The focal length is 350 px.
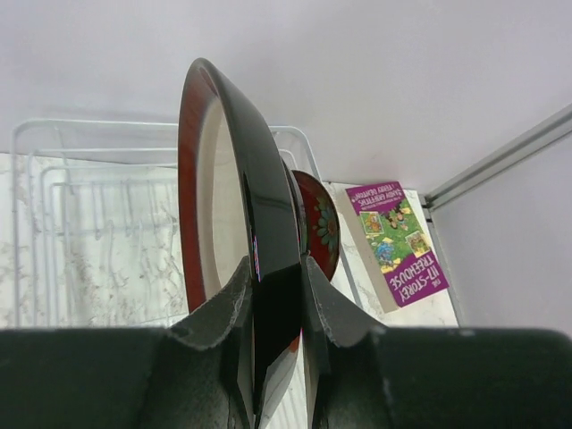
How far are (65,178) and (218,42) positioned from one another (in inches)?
10.14

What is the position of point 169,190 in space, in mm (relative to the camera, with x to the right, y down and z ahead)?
(-154, -33, 468)

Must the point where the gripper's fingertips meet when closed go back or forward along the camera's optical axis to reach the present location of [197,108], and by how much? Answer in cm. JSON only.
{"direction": "forward", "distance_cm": 7.5}

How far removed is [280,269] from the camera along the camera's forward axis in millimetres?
115

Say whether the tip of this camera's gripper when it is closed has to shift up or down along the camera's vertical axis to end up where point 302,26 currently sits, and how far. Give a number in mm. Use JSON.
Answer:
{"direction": "up", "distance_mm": 190}

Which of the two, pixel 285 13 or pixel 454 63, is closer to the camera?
pixel 285 13

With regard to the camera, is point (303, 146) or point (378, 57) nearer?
point (378, 57)

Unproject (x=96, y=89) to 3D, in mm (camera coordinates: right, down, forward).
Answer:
(-186, -124, 343)

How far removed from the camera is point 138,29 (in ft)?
0.954

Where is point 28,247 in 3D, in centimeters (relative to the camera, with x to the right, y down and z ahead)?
(-27.8, 3.5, 37.6)

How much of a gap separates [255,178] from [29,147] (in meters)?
0.415

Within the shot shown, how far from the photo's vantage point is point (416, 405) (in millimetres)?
33

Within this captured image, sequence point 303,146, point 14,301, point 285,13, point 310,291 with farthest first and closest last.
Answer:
point 303,146 → point 14,301 → point 285,13 → point 310,291

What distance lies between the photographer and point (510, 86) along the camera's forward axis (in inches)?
16.86

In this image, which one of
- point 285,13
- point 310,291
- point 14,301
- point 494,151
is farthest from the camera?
point 494,151

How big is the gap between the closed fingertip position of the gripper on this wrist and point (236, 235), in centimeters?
7.8

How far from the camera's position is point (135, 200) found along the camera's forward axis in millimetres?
443

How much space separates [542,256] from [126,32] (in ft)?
2.007

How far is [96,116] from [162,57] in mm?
114

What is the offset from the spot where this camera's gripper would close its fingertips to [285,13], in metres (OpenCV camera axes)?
(0.003, -0.193, 0.148)

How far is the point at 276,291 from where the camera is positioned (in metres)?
0.112

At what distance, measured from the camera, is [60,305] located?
365 millimetres

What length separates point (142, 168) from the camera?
464mm

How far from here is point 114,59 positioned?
1.030 ft

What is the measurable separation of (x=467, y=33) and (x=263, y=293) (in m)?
0.365

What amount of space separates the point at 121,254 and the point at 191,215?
18.4 centimetres
